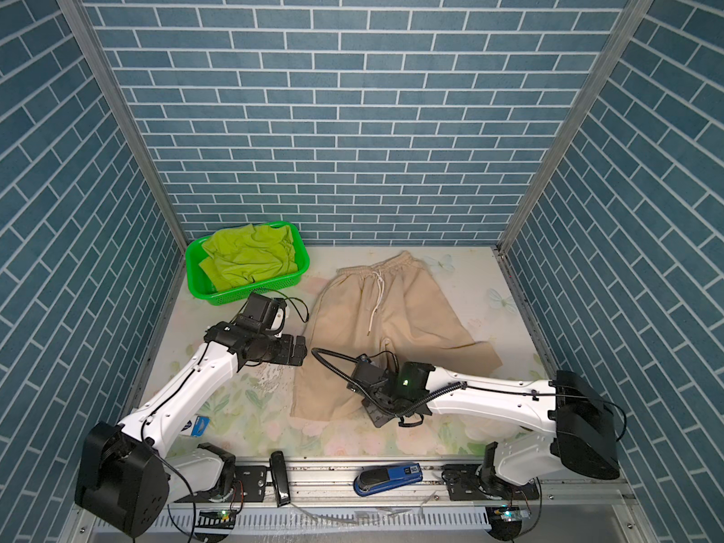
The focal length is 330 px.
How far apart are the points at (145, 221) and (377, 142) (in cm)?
74.7
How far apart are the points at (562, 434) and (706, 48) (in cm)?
74.8
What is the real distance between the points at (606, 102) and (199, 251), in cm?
120.9
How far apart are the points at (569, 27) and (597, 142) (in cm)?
27.8
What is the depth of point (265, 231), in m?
1.181
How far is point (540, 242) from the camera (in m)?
1.070
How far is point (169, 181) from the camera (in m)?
1.075
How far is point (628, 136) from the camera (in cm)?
75.2
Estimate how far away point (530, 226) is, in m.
1.132
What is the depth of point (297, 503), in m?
0.728
